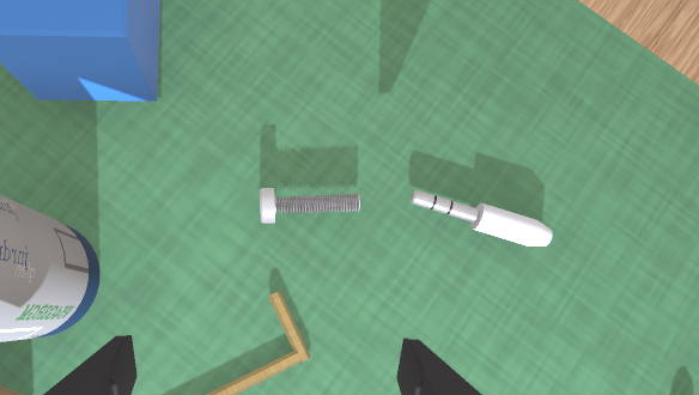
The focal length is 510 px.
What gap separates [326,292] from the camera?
0.716ft

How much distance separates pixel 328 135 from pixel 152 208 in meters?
0.086

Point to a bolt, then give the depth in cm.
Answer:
[304,204], 21.4 cm

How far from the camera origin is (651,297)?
24.4 centimetres

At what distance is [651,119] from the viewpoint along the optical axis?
0.871ft

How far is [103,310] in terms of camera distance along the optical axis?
20.0 centimetres

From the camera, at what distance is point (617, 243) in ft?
0.812

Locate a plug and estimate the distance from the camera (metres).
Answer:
(490, 219), 0.226 metres

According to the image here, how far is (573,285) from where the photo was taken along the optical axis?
0.785 ft

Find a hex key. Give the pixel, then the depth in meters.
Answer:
(233, 386), 0.198 meters

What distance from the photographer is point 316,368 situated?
0.210m

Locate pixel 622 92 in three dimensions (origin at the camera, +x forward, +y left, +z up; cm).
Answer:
(26.6, -13.0, 5.0)

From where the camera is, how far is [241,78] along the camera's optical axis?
23.3 centimetres

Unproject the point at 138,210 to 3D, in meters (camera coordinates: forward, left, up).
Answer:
(0.211, 0.093, -0.005)
